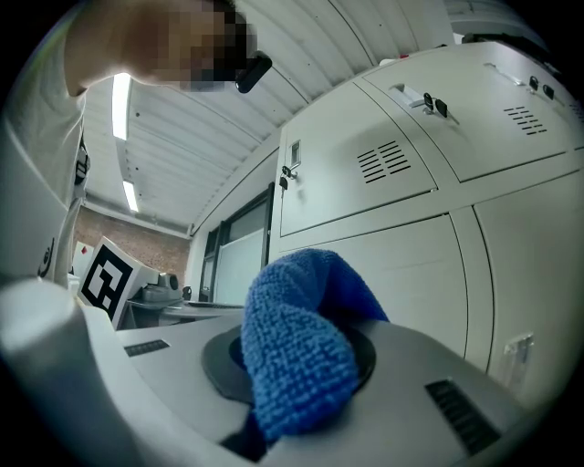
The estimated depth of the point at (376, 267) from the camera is 145 mm.
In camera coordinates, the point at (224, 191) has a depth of 2134 mm.
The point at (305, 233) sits 234 mm from the camera.
